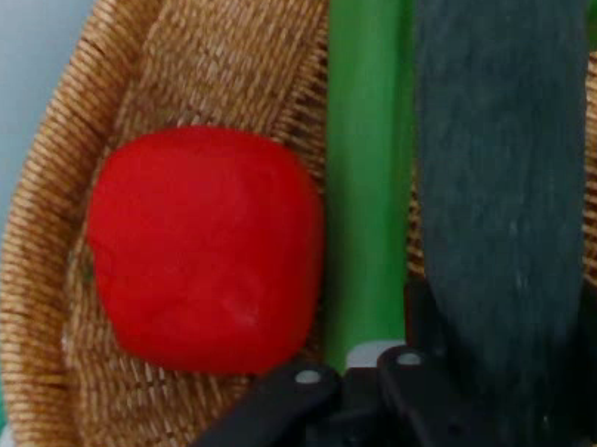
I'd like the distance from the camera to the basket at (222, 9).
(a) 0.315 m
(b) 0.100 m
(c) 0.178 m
a

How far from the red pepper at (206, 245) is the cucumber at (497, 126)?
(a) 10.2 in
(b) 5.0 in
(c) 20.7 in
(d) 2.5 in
b

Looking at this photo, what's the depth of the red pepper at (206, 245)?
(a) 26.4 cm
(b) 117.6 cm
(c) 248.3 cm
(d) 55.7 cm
a

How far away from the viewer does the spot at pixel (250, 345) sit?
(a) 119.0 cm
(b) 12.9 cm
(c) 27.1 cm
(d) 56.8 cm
c

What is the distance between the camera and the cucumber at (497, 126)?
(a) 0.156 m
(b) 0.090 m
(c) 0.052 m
a

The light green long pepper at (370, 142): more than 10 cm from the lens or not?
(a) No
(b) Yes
b

